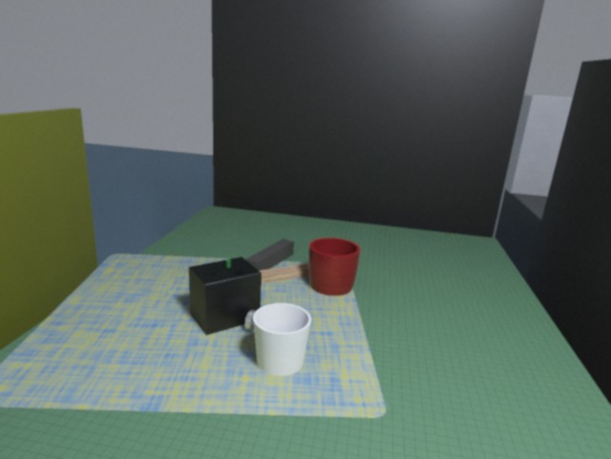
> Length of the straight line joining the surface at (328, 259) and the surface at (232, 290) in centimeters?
15
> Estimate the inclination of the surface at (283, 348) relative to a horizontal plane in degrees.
85
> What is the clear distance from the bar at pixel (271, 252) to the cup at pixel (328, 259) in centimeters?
7
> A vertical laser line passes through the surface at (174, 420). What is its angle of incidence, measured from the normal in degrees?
0
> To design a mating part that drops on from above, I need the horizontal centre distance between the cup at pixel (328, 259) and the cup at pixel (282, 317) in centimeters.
20
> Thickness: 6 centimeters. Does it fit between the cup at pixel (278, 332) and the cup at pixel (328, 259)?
yes
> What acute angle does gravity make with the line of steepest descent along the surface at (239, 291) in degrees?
0
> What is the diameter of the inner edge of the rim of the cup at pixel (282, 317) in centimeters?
6
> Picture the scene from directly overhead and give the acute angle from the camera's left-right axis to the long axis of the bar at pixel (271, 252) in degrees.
61
